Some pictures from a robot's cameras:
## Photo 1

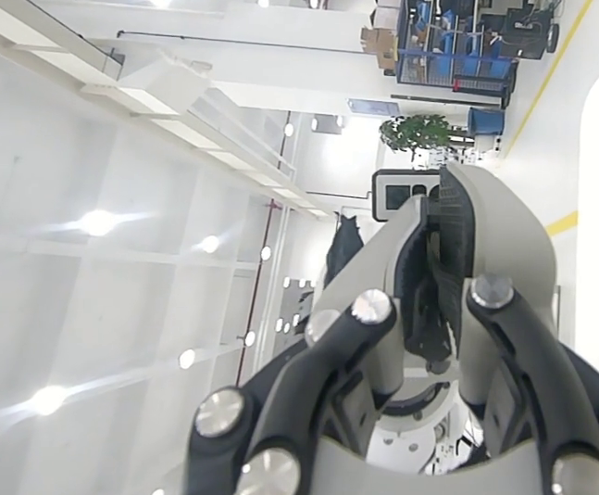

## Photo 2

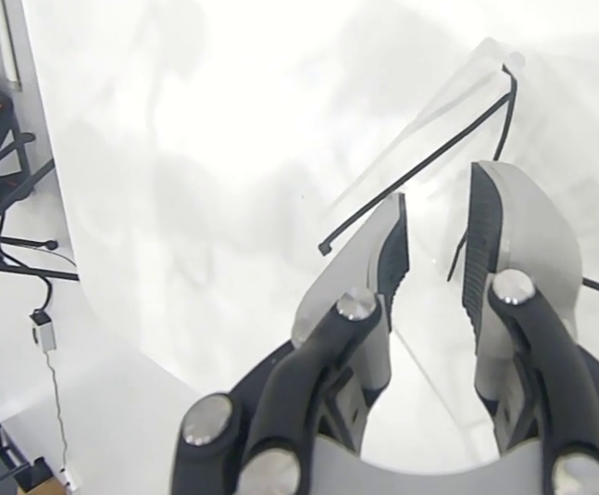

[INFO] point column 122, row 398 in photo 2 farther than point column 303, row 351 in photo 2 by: 2.8 meters
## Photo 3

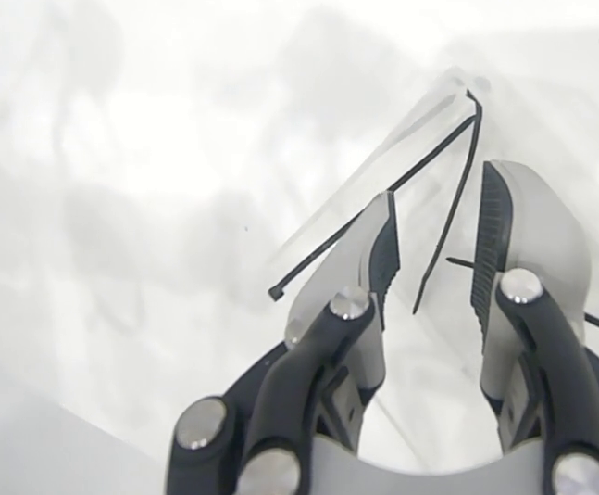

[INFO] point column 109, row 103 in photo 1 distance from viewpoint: 5.9 meters
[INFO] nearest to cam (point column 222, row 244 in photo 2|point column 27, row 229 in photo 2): point column 222, row 244 in photo 2
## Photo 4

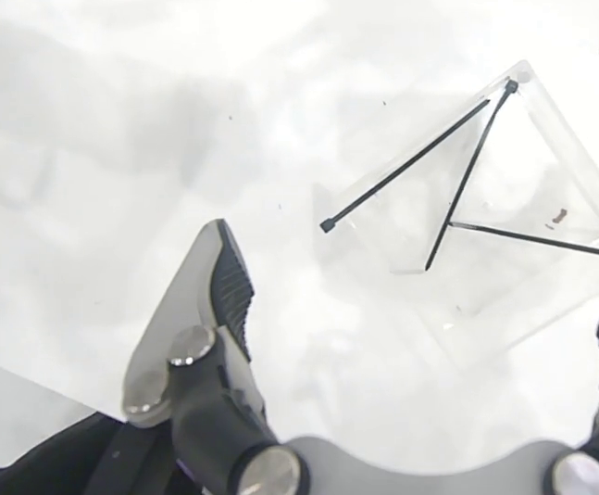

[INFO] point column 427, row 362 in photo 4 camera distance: 0.2 meters
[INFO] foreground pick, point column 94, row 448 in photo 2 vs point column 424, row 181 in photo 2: point column 424, row 181 in photo 2
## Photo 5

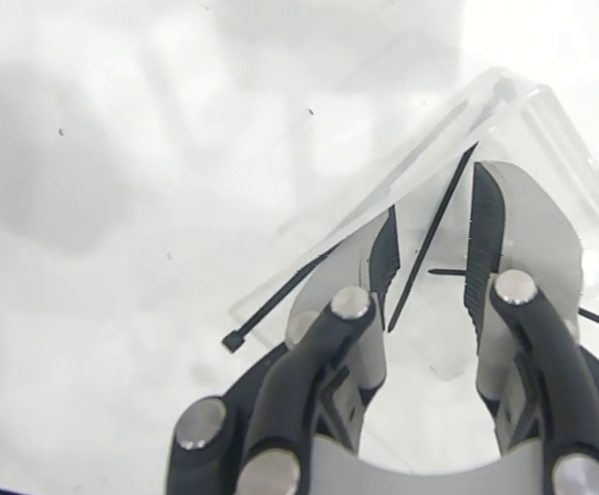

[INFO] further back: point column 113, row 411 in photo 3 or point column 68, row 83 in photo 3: point column 113, row 411 in photo 3
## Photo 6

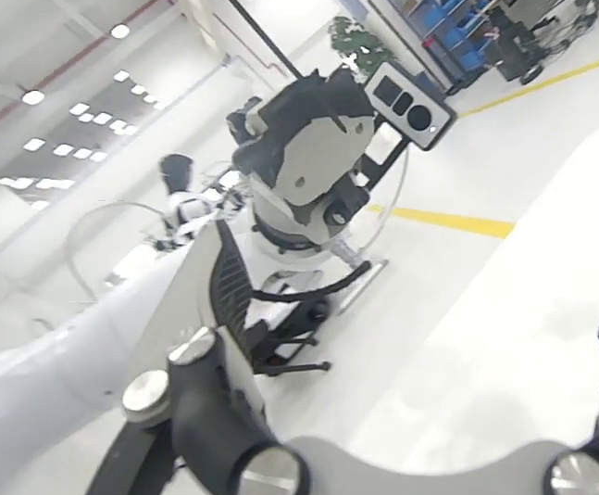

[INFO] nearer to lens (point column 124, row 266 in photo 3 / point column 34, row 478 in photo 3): point column 124, row 266 in photo 3
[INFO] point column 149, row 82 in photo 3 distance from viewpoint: 0.2 meters
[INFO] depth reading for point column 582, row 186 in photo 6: 0.5 meters
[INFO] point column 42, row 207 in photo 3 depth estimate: 0.3 meters
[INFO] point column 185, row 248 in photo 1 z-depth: 6.9 meters
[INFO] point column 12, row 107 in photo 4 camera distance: 0.3 meters
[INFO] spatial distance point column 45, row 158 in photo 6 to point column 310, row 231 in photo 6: 8.6 meters
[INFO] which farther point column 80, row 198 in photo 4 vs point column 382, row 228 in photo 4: point column 80, row 198 in photo 4
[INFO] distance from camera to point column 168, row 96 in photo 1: 5.6 meters
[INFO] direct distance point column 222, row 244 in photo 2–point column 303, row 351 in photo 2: 0.2 meters
